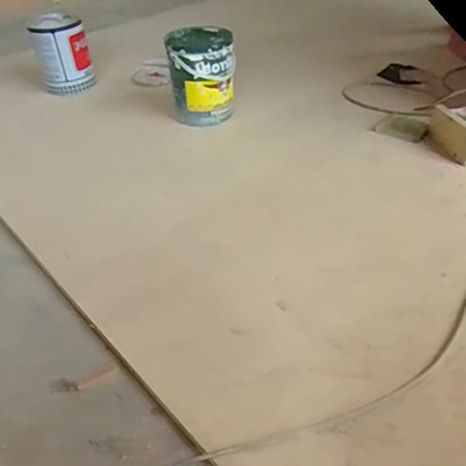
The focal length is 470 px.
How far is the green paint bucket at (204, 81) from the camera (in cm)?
112.8
